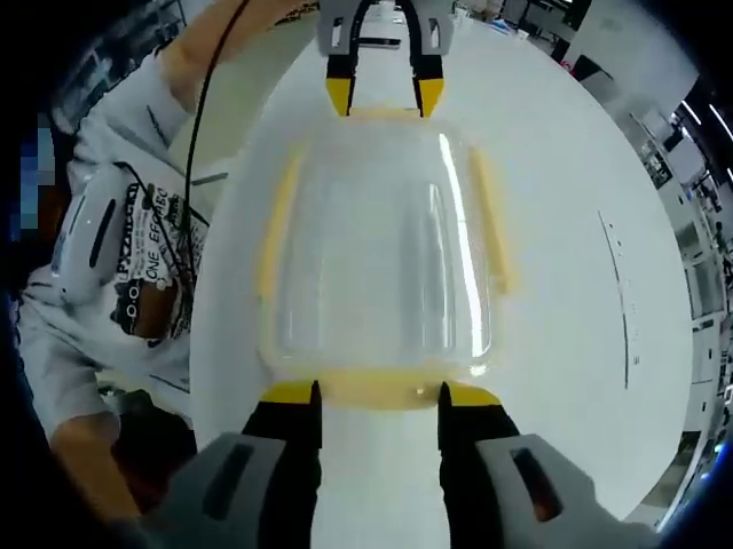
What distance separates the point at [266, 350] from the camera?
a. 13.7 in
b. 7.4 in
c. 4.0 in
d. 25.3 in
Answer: b.
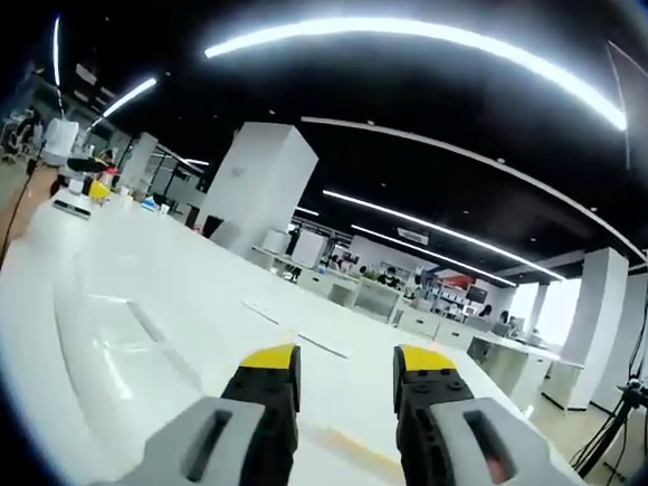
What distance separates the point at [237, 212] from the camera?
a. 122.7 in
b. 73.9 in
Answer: a.
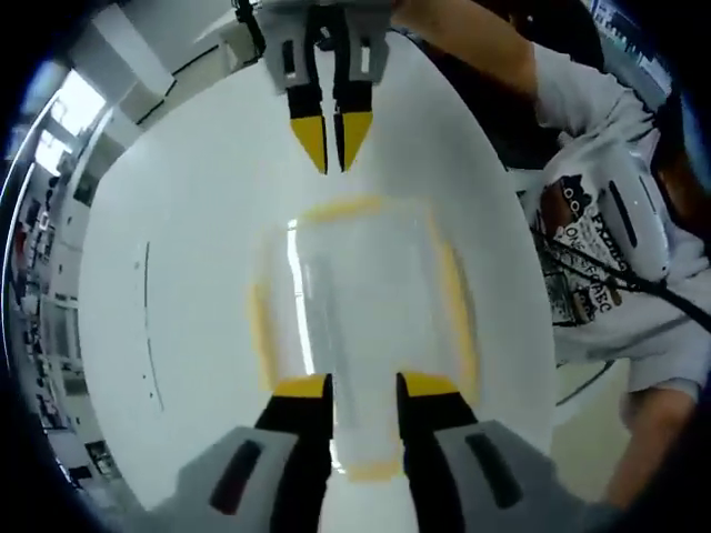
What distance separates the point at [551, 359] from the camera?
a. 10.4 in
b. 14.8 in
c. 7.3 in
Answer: c.
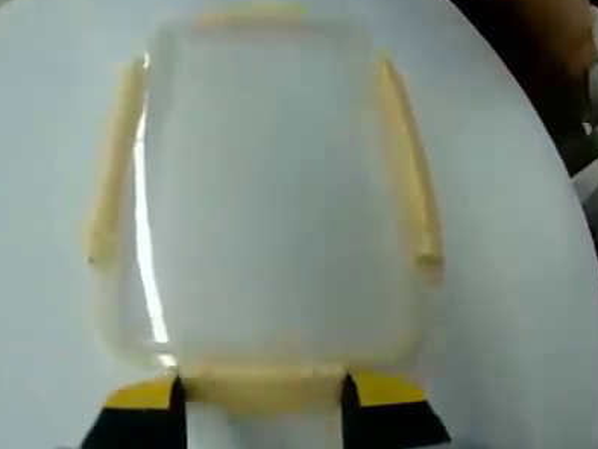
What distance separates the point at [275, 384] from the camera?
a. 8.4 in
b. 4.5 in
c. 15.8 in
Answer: b.
